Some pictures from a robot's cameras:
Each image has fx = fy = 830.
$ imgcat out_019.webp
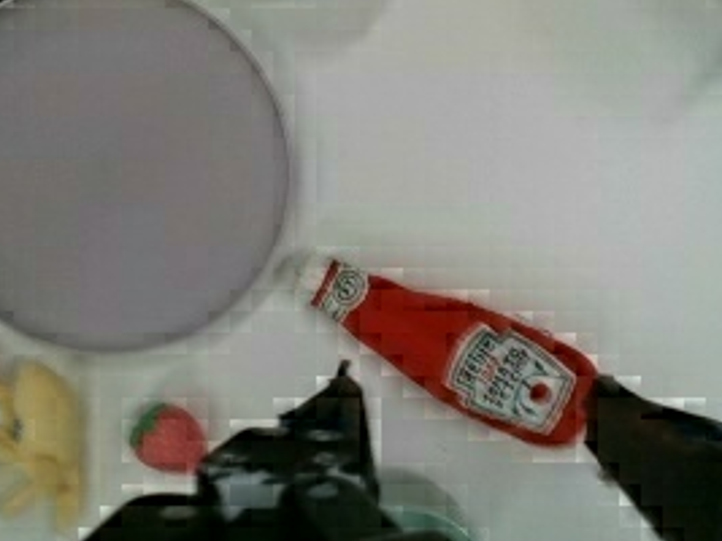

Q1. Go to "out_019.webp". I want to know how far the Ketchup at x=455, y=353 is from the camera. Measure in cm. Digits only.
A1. 54.3

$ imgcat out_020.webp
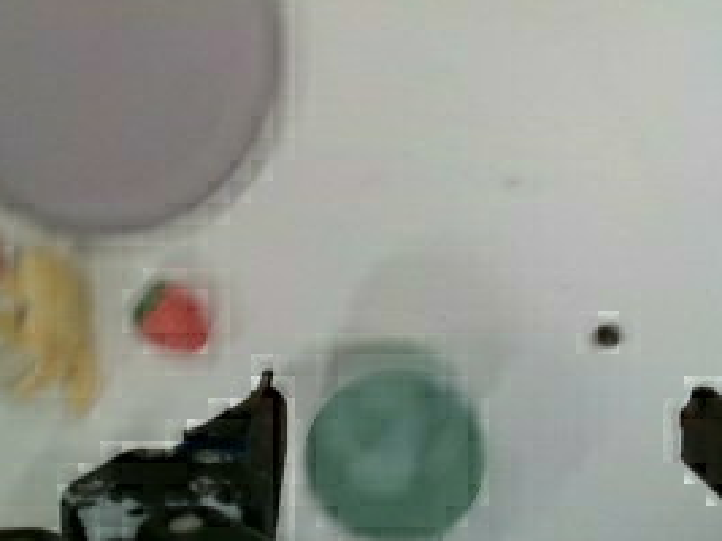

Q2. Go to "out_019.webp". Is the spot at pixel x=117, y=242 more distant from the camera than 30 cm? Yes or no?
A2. yes

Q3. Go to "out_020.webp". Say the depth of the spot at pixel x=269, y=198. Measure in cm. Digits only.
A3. 58.2

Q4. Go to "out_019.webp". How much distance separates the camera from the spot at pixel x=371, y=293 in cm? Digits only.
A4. 55.2

